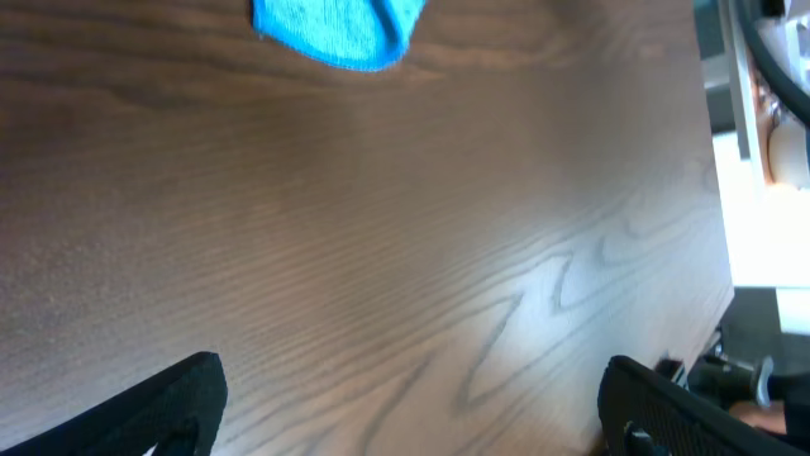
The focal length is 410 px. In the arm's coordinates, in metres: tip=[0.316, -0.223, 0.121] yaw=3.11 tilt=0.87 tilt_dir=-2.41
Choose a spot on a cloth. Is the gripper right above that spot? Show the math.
Cloth: at (349, 33)
Spot straight below the gripper: (225, 319)
Error right in the picture: about 0.059 m
Error up in the picture: about 0.163 m
Picture right, in the arm's axes = (cos(yaw), sin(yaw)) = (cos(3.11), sin(3.11)) = (-1.000, 0.032)
Picture up, in the arm's axes = (-sin(yaw), cos(yaw)) = (-0.032, -1.000)
Move = error right * picture right + error up * picture up = 0.059 * (-1.000, 0.032) + 0.163 * (-0.032, -1.000) = (-0.064, -0.161) m
Target = tip + move = (0.316, -0.223) + (-0.064, -0.161) = (0.252, -0.384) m
Length of the move = sqrt((-0.064)^2 + (-0.161)^2) = 0.173 m
Lined up (within 0.02 m)? 0.173 >= 0.02, so no
